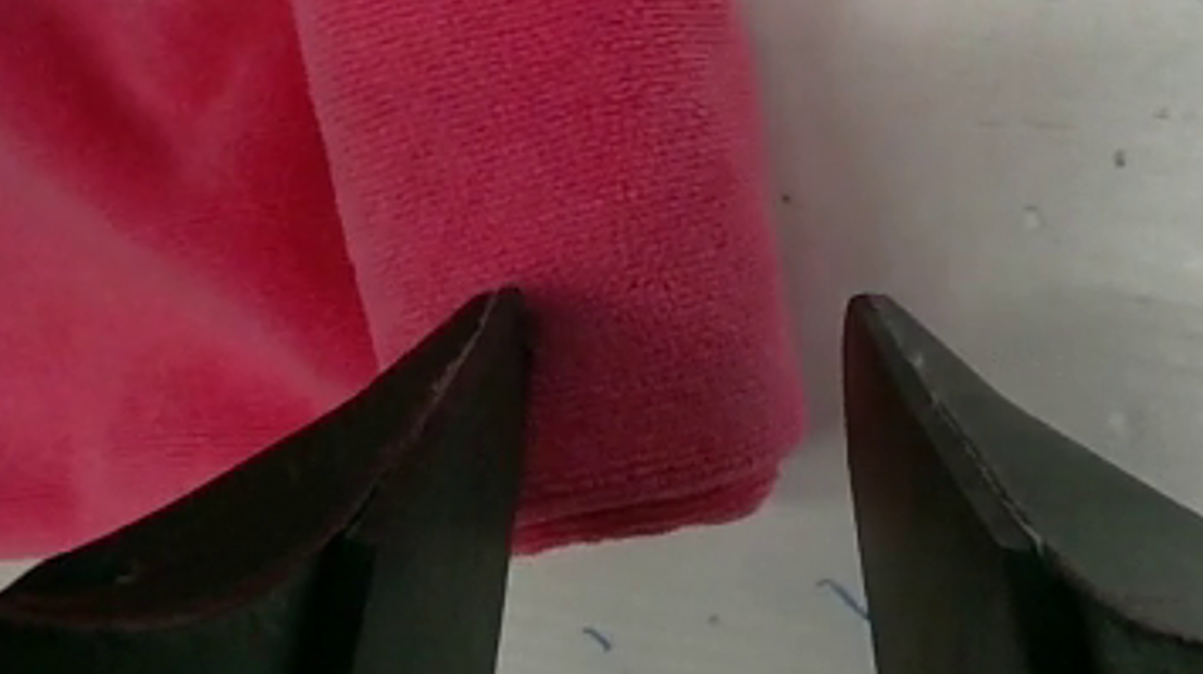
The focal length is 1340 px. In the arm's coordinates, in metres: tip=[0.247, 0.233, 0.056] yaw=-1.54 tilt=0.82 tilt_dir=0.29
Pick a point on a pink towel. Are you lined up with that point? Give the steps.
Pink towel: pixel (99, 42)
Going straight down, the gripper lands at: (699, 314)
Offset right in the picture ≈ -0.096 m
Offset up in the picture ≈ 0.032 m
Picture right, in the arm's axes = (cos(yaw), sin(yaw)) = (cos(-1.54), sin(-1.54)) = (0.031, -1.000)
Picture up, in the arm's axes = (-sin(yaw), cos(yaw)) = (1.000, 0.031)
Move = offset right · picture right + offset up · picture up = -0.096 · (0.031, -1.000) + 0.032 · (1.000, 0.031) = (0.029, 0.097) m
Goal = tip + move = (0.247, 0.233) + (0.029, 0.097) = (0.276, 0.330) m
Distance to move = √(0.029² + 0.097²) = 0.101 m
Lined up (within 0.02 m)? 0.101 ≥ 0.02, so no
